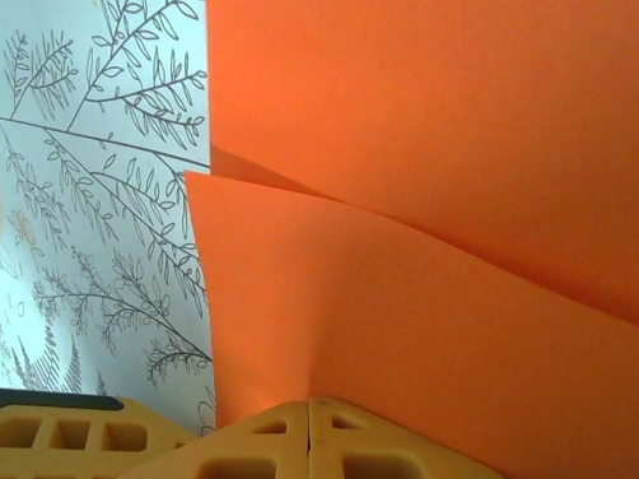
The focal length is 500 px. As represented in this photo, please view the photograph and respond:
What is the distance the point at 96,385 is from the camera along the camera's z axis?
0.17 meters

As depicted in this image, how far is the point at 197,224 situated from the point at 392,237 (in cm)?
4.8

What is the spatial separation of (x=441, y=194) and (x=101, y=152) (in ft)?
0.30

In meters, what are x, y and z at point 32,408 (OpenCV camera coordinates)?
(-0.068, 0.040, 0.117)

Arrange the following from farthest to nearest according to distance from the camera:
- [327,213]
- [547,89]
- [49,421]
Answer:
[49,421] > [327,213] > [547,89]

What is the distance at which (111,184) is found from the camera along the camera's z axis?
0.406 feet

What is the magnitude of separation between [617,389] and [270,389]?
0.06 metres

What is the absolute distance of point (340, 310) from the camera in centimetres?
8.1

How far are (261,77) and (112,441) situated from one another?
0.09 m

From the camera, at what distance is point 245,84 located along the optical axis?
0.273 ft

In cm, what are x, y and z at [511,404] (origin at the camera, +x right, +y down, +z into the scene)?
(2.4, 2.1, 6.4)

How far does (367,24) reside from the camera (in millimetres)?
66

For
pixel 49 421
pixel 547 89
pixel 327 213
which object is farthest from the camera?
pixel 49 421

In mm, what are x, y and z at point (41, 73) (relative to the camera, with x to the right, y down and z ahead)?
(-75, -45, 133)

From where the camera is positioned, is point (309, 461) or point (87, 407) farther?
point (87, 407)

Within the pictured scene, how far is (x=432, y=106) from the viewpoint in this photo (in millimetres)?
62

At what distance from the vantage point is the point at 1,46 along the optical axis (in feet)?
0.48

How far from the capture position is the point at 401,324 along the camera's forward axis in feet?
0.24

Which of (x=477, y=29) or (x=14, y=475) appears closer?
(x=477, y=29)

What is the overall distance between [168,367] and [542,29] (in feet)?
0.37

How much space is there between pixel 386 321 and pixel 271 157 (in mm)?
33

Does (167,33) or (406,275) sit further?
(167,33)

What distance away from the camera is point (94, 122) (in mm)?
121
